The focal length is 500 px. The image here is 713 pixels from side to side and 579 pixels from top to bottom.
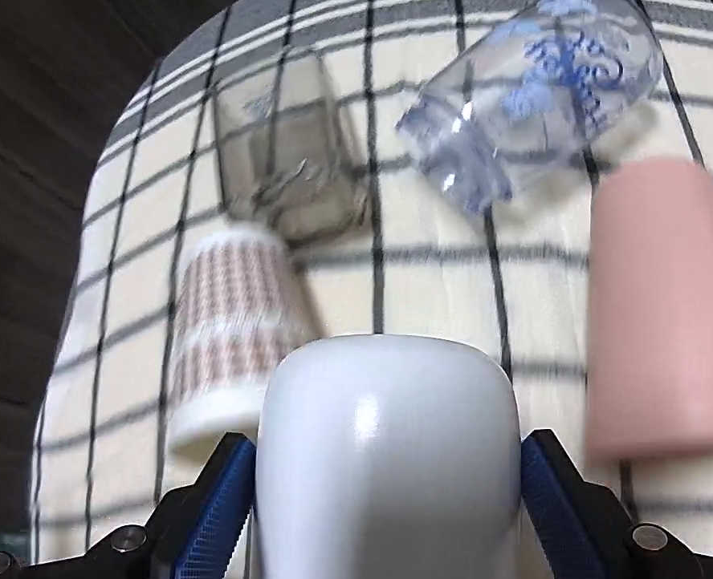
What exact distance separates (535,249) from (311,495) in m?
0.168

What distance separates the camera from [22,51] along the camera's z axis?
2.298 feet

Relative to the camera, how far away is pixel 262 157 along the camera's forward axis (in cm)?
22.1

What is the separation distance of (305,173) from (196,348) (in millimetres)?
88

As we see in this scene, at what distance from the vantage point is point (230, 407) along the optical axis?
162 mm

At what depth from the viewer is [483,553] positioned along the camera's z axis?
0.286ft

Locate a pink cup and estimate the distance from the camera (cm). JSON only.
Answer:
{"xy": [674, 316], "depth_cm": 13.0}

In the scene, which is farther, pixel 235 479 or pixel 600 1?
pixel 600 1

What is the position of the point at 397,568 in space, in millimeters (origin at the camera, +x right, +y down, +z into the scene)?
(7, 53, 83)

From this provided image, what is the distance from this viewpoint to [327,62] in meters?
0.304

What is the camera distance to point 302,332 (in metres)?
0.201

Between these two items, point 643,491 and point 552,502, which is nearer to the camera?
point 552,502

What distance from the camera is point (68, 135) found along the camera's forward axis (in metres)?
0.851

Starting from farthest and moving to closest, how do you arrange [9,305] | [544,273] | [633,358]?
[9,305] → [544,273] → [633,358]

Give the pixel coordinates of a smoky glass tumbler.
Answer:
(288,159)

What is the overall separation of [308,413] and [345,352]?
0.015 m

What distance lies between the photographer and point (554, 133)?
0.183 metres

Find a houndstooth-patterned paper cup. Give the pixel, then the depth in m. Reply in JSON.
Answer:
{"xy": [238, 340], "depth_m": 0.180}

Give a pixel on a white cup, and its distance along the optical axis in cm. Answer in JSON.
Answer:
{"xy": [386, 488], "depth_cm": 8.8}

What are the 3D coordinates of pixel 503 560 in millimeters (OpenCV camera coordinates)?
(30, 57, 90)

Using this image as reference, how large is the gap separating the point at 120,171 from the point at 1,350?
62.7 centimetres
